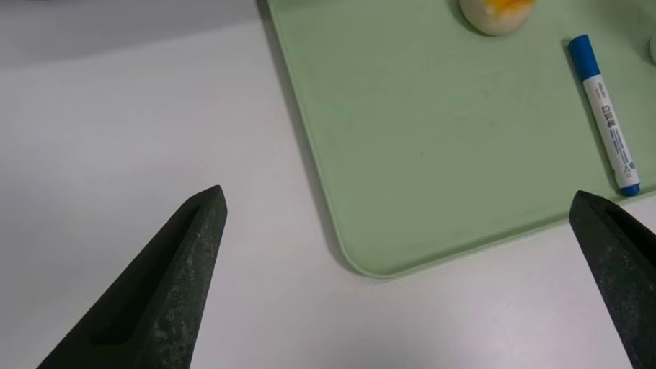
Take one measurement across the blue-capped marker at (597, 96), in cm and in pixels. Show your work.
Real span ≈ 14.6 cm
Endpoints: (576, 37), (633, 195)
Apparent span = √((633 - 576)² + (195 - 37)²) = 168 px
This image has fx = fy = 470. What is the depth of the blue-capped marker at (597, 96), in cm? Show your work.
Depth = focal length × real span / apparent span = 470 × 14.6 / 168 = 40.8 cm
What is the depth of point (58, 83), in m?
0.336
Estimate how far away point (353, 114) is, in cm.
37.1
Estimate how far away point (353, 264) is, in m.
0.342
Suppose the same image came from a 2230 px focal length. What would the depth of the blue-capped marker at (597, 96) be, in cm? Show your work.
Depth = focal length × real span / apparent span = 2230 × 14.6 / 168 = 193.8 cm
